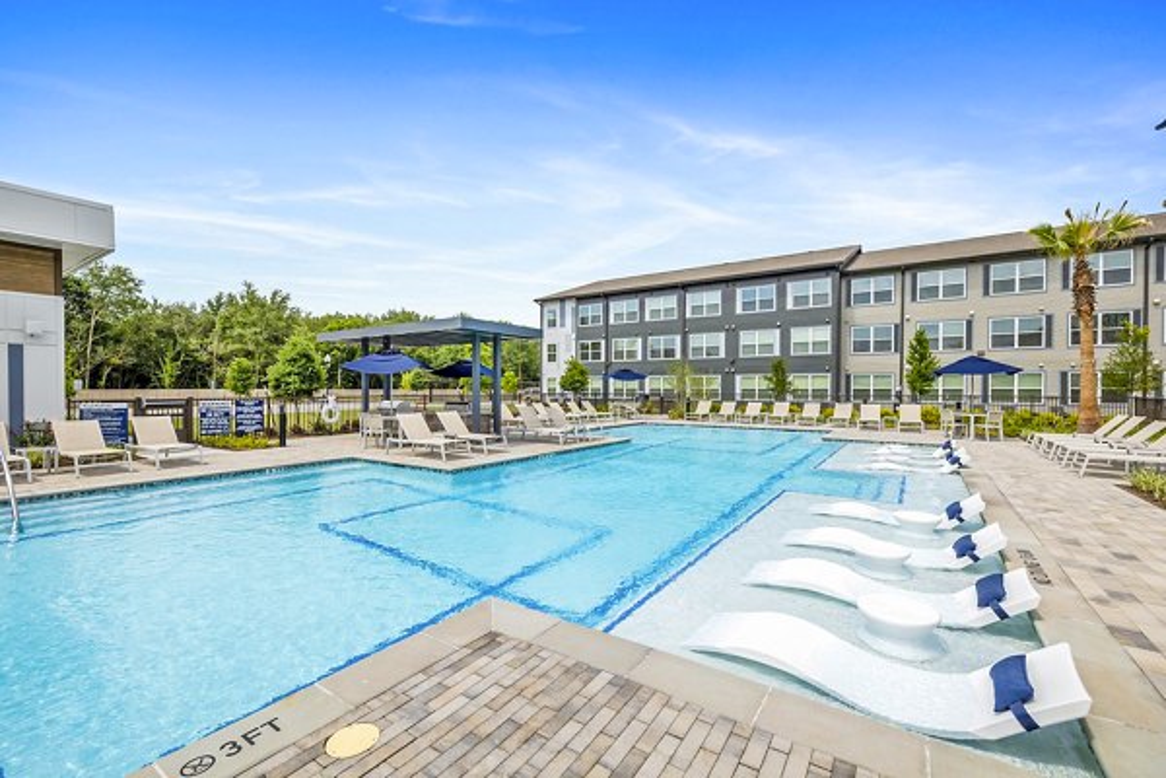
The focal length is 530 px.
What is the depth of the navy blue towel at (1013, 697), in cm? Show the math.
Opposite edges: (1013, 654), (1022, 731)
Physical span ≈ 37.9 cm
Apparent span = √((1022 − 1013)² + (731 − 654)²) = 78 px
Depth = focal length × physical span / apparent span = 530 × 37.9 / 78 = 257.5 cm
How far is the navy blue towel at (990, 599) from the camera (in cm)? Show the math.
Opposite edges: (994, 573), (1000, 620)
Physical span ≈ 33.9 cm
Apparent span = √((1000 − 994)² + (620 − 573)²) = 47 px
Depth = focal length × physical span / apparent span = 530 × 33.9 / 47 = 382.3 cm
